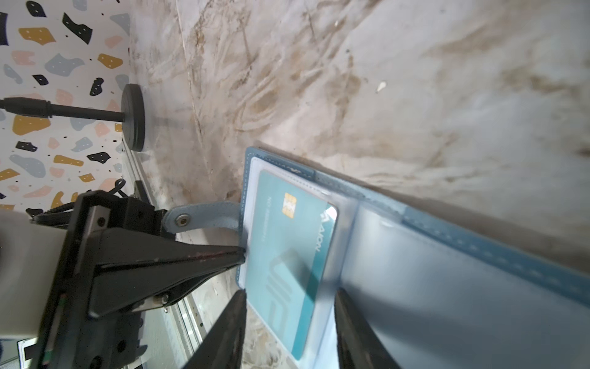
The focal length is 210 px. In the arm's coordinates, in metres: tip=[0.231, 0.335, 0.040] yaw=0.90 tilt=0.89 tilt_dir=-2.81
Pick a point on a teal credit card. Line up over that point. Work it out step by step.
Teal credit card: at (287, 243)
Where the gripper would land: (304, 291)
Offset right in the picture: about -0.011 m
Offset up in the picture: about 0.021 m
Picture right, in the arm's axes = (cos(yaw), sin(yaw)) = (cos(0.90), sin(0.90)) = (0.622, 0.783)
Picture up, in the arm's axes = (-sin(yaw), cos(yaw)) = (-0.783, 0.622)
Move = offset right * picture right + offset up * picture up = -0.011 * (0.622, 0.783) + 0.021 * (-0.783, 0.622) = (-0.023, 0.004) m
Target = tip + move = (0.231, 0.335) + (-0.023, 0.004) = (0.208, 0.339) m
Distance to move = sqrt((-0.023)^2 + 0.004^2) = 0.023 m
Lined up to begin with (within 0.02 m)? 0.023 >= 0.02, so no
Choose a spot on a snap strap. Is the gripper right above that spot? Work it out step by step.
Snap strap: at (198, 219)
Where the gripper would land: (304, 291)
Offset right in the picture: about -0.080 m
Offset up in the picture: about 0.025 m
Picture right, in the arm's axes = (cos(yaw), sin(yaw)) = (cos(0.90), sin(0.90)) = (0.622, 0.783)
Picture up, in the arm's axes = (-sin(yaw), cos(yaw)) = (-0.783, 0.622)
Move = offset right * picture right + offset up * picture up = -0.080 * (0.622, 0.783) + 0.025 * (-0.783, 0.622) = (-0.069, -0.047) m
Target = tip + move = (0.231, 0.335) + (-0.069, -0.047) = (0.162, 0.288) m
Distance to move = sqrt((-0.069)^2 + (-0.047)^2) = 0.083 m
Lined up (within 0.02 m)? 0.083 >= 0.02, so no
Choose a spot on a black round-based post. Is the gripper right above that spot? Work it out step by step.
Black round-based post: at (134, 117)
Where the gripper would land: (304, 291)
Offset right in the picture: about -0.363 m
Offset up in the picture: about 0.145 m
Picture right, in the arm's axes = (cos(yaw), sin(yaw)) = (cos(0.90), sin(0.90)) = (0.622, 0.783)
Picture up, in the arm's axes = (-sin(yaw), cos(yaw)) = (-0.783, 0.622)
Move = offset right * picture right + offset up * picture up = -0.363 * (0.622, 0.783) + 0.145 * (-0.783, 0.622) = (-0.339, -0.194) m
Target = tip + move = (0.231, 0.335) + (-0.339, -0.194) = (-0.108, 0.141) m
Distance to move = sqrt((-0.339)^2 + (-0.194)^2) = 0.391 m
Lined up (within 0.02 m)? 0.391 >= 0.02, so no
